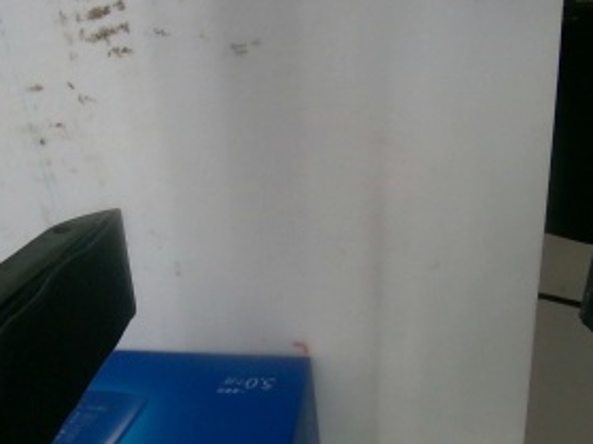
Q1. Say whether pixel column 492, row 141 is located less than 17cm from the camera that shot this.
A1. No

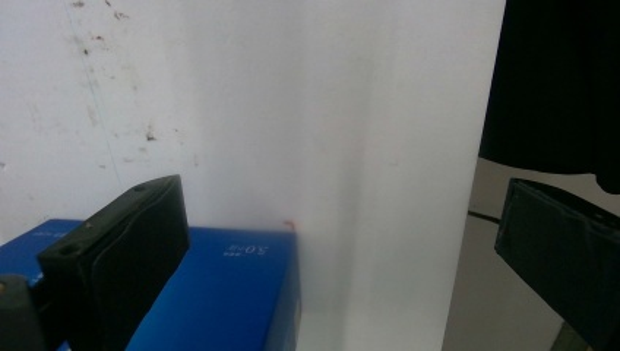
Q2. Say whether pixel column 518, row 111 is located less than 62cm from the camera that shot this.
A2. Yes

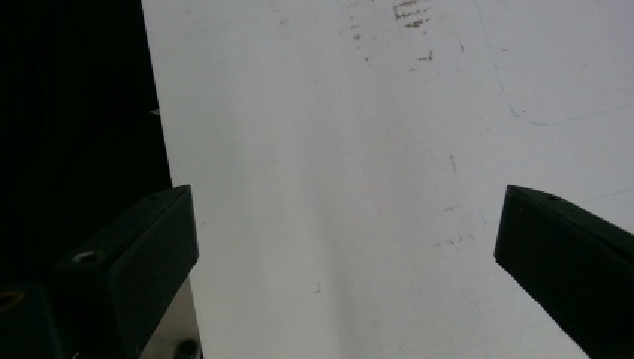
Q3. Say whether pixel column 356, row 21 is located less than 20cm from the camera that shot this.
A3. No

